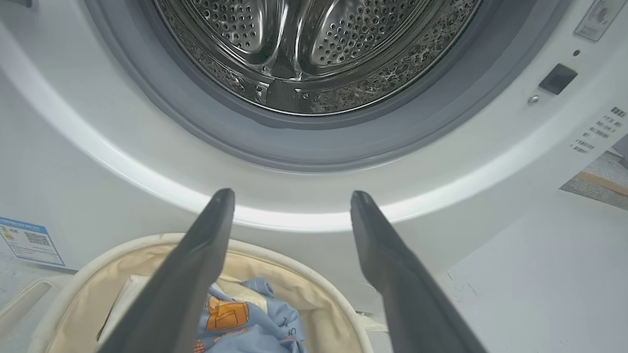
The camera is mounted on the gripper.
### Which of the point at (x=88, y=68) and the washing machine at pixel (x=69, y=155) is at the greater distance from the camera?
The washing machine at pixel (x=69, y=155).

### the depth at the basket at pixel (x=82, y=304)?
26.3 cm.

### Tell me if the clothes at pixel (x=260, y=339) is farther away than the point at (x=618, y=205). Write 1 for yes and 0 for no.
0

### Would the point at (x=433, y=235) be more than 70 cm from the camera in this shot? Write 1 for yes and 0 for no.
0

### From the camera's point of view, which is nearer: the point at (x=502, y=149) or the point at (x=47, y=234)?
The point at (x=502, y=149).

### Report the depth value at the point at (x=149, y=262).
32.5 cm.

